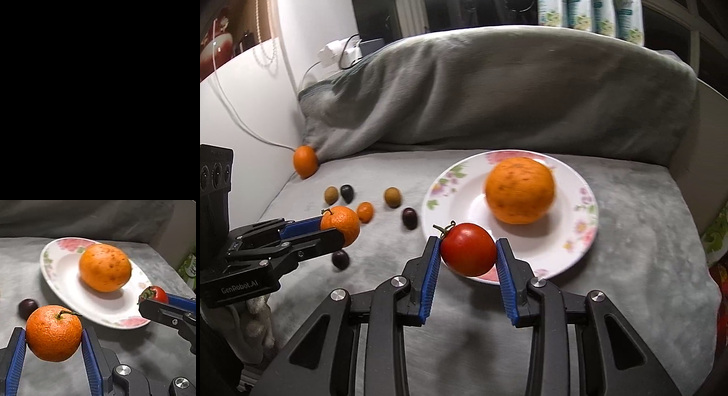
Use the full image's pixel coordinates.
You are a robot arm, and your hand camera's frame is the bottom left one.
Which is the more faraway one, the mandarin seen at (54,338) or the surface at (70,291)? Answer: the surface at (70,291)
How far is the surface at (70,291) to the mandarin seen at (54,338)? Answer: 6.0 inches
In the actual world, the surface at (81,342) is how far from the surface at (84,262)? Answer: 6.2 inches
